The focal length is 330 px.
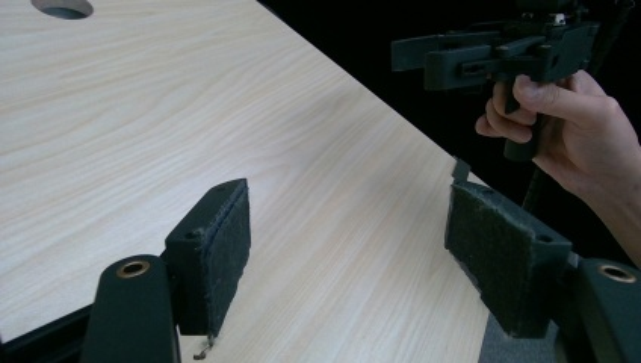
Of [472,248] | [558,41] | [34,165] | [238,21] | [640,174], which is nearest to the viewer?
[472,248]

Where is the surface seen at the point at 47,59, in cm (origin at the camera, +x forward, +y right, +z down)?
(28.2, -23.7, -10.6)

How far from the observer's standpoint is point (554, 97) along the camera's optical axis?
227 mm

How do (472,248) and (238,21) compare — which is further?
(238,21)

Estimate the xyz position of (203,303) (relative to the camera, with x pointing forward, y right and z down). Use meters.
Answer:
(0.069, -0.025, 0.026)

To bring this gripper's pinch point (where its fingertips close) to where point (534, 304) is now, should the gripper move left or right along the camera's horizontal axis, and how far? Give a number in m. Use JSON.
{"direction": "right", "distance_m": 0.036}

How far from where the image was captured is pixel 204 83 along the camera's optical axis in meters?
0.34

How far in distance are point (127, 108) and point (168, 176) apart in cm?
8.0

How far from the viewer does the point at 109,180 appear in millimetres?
240

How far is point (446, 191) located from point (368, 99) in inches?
6.40

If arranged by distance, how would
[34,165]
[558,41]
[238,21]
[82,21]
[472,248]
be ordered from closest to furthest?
[472,248], [558,41], [34,165], [82,21], [238,21]

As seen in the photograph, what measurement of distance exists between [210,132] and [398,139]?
0.768ft

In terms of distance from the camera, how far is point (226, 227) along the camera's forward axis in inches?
3.07

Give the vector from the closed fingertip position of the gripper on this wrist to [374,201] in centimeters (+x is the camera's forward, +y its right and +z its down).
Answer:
(22.5, 4.5, 1.3)

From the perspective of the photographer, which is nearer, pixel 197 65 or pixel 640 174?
pixel 640 174

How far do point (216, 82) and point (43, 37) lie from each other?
15.3 cm

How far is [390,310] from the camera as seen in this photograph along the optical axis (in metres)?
0.27

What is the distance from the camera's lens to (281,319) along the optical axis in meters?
0.23

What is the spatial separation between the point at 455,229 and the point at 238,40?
0.40 m

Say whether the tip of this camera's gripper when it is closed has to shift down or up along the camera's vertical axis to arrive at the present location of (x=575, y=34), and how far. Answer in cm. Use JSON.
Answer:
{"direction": "up", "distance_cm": 10.3}

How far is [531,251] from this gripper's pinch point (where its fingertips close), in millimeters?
58

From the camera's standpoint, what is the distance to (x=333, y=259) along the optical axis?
0.908 feet

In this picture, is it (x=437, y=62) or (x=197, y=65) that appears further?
(x=197, y=65)

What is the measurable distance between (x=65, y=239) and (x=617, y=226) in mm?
422

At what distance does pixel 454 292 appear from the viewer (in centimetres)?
30.8

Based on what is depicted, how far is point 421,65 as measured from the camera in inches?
10.84

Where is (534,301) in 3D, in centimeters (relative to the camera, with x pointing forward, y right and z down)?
(6.9, 4.5, 2.5)
